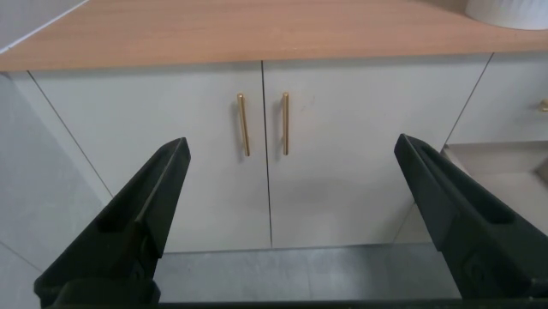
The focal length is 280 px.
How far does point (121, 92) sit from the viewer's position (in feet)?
1.544

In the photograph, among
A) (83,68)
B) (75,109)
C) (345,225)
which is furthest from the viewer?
(345,225)

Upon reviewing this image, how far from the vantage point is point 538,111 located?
55.9cm

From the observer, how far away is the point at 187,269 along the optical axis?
962 millimetres

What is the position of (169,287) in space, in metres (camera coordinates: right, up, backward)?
(-0.340, -0.429, -0.925)

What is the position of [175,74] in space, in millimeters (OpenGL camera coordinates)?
(-157, 136, -452)

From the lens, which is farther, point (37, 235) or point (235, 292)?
point (235, 292)

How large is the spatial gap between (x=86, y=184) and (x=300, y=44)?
0.567m

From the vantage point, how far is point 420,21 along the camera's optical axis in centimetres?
52.5

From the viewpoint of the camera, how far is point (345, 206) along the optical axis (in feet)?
2.516

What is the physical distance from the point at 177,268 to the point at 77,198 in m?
0.471

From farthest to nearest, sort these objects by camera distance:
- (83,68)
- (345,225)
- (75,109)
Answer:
(345,225) > (75,109) > (83,68)

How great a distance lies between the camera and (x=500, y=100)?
53.7 centimetres

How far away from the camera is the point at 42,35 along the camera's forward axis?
491 millimetres

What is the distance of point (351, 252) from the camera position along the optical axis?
994 mm

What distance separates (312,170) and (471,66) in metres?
0.361

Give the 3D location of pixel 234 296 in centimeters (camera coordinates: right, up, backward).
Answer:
(-12.2, -44.9, -90.3)

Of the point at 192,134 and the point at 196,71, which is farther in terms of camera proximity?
the point at 192,134

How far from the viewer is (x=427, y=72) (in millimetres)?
480

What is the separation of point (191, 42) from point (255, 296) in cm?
78.3

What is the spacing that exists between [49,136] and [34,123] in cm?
3.9

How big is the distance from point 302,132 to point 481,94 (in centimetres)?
34.8

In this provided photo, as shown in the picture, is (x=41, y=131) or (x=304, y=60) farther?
(x=41, y=131)
